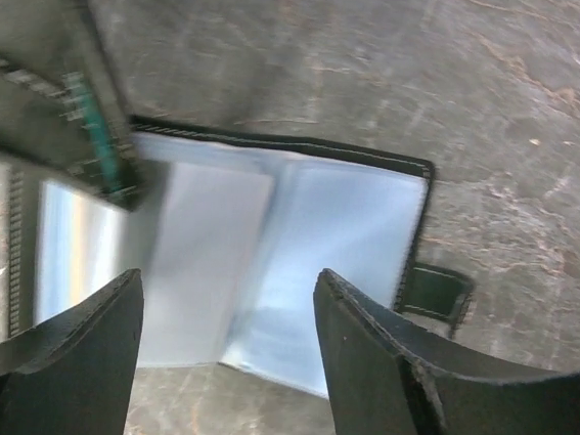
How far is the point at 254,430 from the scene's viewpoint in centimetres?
18.9

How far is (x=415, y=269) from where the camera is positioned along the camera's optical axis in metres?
0.193

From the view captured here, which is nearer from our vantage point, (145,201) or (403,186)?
(145,201)

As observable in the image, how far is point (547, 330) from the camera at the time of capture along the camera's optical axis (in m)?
0.189

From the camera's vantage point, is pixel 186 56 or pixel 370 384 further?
pixel 186 56

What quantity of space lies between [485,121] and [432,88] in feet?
0.084

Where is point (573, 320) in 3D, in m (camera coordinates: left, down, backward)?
(-0.112, 0.041, -0.190)

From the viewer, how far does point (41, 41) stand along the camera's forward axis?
107 mm

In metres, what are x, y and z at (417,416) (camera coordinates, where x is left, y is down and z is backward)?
(-0.019, 0.030, -0.069)

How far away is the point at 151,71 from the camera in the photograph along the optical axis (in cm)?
20.4

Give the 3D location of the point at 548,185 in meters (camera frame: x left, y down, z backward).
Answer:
(-0.104, -0.013, -0.194)

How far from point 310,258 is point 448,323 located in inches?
2.47

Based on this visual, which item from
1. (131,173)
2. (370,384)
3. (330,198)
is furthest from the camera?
(330,198)

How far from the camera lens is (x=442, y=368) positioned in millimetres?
70

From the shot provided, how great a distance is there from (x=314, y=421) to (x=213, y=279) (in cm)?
7.8

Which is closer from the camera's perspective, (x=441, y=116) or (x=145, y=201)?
(x=145, y=201)

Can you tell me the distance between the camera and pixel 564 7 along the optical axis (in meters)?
0.200

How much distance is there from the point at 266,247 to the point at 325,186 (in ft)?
0.115

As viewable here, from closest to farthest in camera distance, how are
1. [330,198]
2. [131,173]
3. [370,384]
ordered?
1. [370,384]
2. [131,173]
3. [330,198]

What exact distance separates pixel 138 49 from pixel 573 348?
227mm

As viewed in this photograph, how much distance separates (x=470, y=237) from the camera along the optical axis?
7.61 inches

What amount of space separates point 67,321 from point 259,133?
12.9 centimetres

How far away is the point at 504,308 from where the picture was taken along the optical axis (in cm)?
19.1
